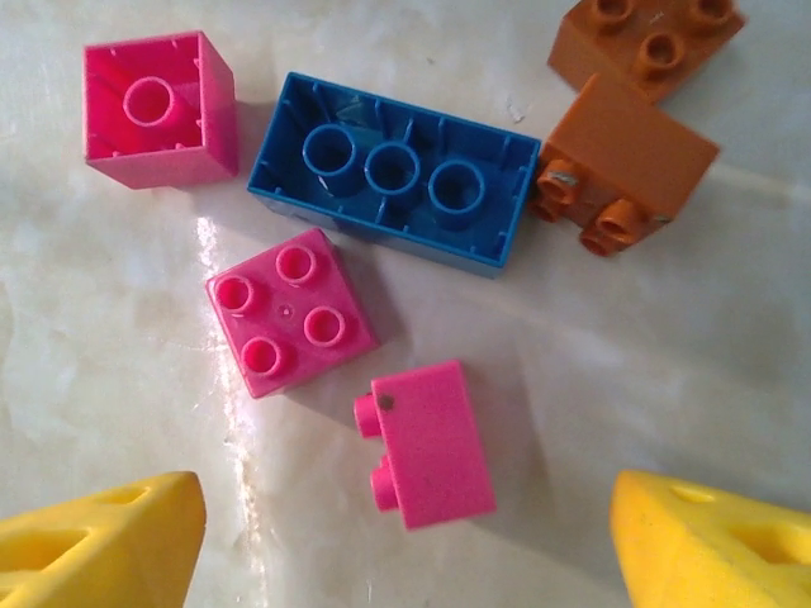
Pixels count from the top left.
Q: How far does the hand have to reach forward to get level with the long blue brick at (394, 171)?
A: Around 0.059m.
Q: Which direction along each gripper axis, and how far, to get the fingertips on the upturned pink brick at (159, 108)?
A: Left: 0.065m, up: 0.064m and forward: 0.072m.
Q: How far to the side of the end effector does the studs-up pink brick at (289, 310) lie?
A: Left: 0.028m.
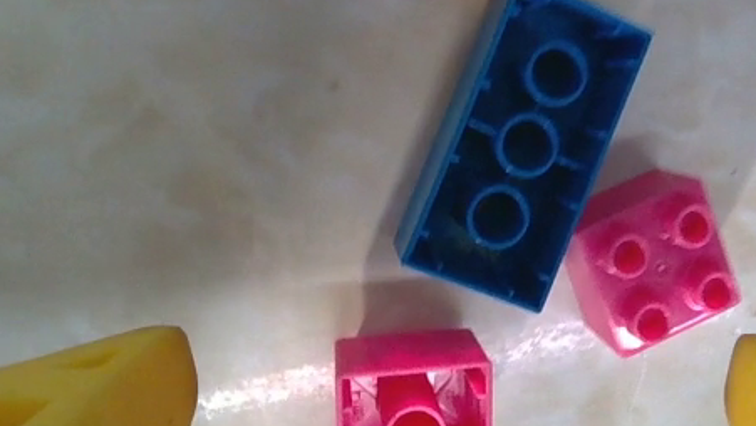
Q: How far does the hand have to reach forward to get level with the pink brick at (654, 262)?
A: Around 0.049m.
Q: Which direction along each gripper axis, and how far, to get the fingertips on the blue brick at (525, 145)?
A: Right: 0.014m, up: 0.006m and forward: 0.055m.
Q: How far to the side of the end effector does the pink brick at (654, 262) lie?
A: Right: 0.043m.
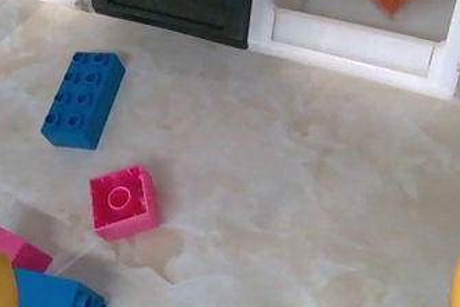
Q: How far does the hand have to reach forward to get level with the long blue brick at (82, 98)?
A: Around 0.236m.
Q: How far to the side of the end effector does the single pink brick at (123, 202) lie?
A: Left: 0.060m.
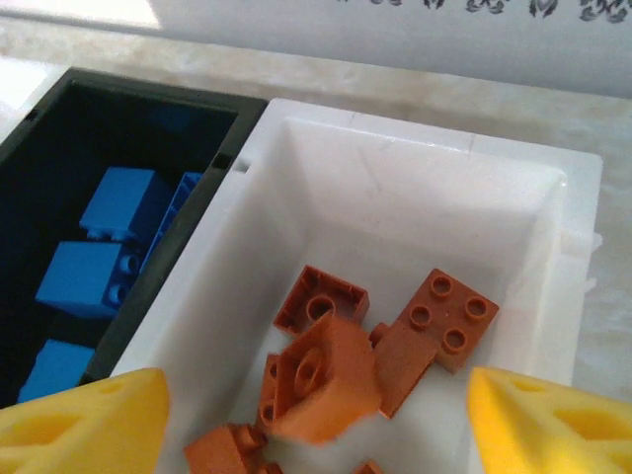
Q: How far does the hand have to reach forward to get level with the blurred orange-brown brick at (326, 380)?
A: Around 0.028m.
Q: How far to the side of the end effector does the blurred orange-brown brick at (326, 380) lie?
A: Right: 0.003m.
